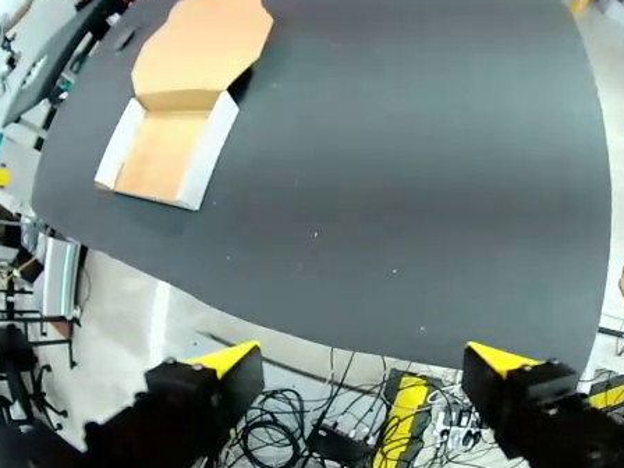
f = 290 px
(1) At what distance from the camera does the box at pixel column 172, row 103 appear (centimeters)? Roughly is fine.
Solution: 36
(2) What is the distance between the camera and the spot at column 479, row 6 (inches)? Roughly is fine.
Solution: 12
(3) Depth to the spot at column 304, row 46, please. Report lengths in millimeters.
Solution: 352
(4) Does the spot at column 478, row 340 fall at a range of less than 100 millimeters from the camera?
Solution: no
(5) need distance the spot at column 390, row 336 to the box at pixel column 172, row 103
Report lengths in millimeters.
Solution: 417
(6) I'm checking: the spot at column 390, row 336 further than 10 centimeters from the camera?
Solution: yes
